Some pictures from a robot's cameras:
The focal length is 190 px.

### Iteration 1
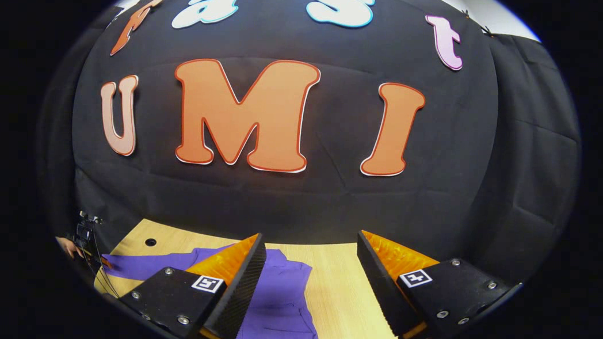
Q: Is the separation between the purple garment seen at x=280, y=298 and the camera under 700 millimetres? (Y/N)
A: Y
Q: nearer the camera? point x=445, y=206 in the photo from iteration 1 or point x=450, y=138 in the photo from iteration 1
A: point x=450, y=138 in the photo from iteration 1
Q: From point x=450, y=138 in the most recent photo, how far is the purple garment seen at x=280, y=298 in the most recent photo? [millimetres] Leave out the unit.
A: 823

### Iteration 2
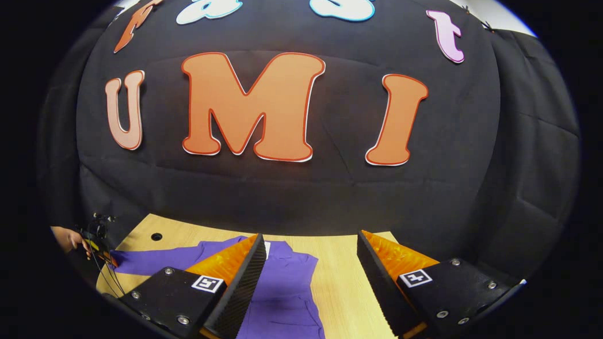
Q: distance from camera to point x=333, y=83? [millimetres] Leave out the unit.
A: 394
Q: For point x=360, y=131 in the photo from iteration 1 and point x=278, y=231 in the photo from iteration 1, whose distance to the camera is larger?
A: point x=278, y=231 in the photo from iteration 1

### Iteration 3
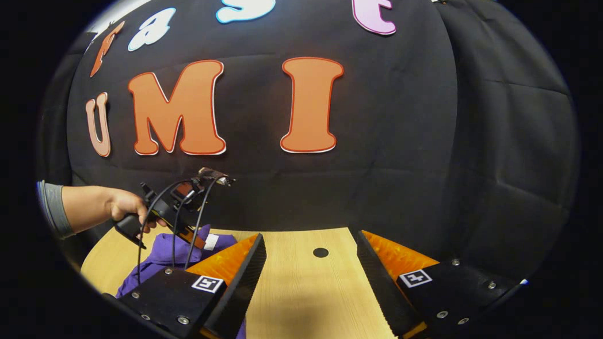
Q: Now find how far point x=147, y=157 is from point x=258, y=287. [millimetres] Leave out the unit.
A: 588
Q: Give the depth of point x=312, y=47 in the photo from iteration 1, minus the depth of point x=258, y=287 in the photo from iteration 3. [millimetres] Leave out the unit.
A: -84
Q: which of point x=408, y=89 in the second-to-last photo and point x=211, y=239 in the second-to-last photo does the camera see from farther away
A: point x=211, y=239 in the second-to-last photo
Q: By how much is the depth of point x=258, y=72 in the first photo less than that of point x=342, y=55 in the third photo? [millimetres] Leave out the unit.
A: 76
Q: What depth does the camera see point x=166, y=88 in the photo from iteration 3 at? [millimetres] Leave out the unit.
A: 377
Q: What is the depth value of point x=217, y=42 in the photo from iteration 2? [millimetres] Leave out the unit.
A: 313
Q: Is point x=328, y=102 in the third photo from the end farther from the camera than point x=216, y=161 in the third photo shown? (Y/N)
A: N
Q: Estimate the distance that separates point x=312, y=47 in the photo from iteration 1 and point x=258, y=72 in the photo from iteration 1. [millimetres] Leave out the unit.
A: 141
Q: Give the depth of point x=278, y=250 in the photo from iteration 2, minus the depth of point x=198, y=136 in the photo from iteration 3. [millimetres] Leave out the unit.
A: 130
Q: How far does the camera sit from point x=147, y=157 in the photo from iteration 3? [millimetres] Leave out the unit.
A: 469
